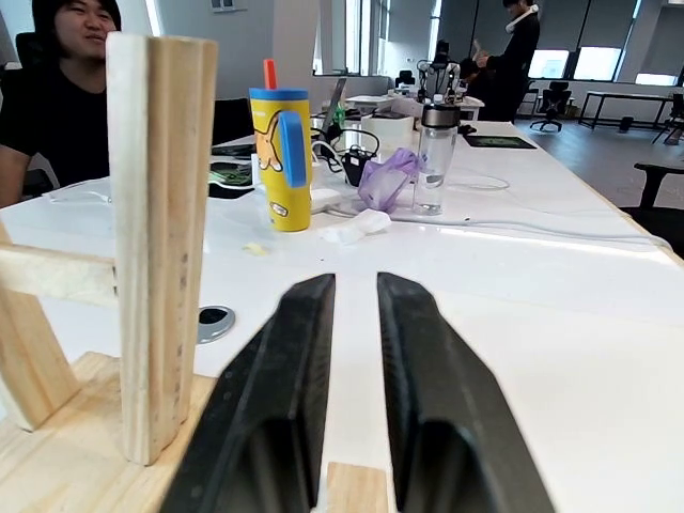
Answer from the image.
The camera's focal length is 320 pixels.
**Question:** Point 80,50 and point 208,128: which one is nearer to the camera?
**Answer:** point 208,128

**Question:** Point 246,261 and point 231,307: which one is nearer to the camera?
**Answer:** point 231,307

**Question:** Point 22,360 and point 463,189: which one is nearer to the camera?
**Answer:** point 22,360

